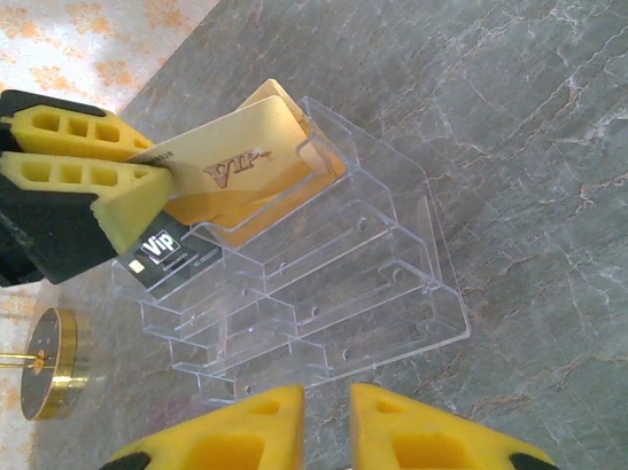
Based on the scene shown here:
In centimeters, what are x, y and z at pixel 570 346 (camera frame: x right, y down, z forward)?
(11.1, 4.8, 18.9)

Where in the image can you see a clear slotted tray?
(344, 286)

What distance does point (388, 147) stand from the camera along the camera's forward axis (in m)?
0.291

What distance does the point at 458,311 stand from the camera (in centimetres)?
22.9

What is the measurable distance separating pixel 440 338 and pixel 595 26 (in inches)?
6.79

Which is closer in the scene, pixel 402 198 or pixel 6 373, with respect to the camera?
pixel 402 198

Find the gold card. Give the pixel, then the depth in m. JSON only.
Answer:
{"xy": [241, 156], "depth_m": 0.206}

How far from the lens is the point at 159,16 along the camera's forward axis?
0.570 m

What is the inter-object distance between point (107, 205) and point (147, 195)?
21mm

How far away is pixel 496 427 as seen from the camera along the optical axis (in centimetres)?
20.3

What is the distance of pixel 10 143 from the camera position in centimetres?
18.7

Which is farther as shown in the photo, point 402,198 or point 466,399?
point 402,198

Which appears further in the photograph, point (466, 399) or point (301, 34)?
point (301, 34)

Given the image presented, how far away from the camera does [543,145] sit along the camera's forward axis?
0.218m

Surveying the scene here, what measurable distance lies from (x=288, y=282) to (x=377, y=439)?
7.74 inches

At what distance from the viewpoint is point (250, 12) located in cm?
47.6

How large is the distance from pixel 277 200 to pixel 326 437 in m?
0.149

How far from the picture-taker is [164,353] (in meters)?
0.434

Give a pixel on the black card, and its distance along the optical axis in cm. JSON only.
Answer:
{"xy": [162, 252], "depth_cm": 29.0}

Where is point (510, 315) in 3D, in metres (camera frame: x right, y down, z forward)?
(0.094, 0.039, 0.210)
